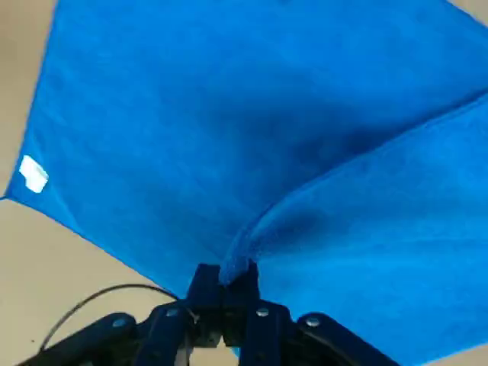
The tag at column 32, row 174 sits 29.9 centimetres from the camera.
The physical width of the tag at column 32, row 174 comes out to 3.1 centimetres.
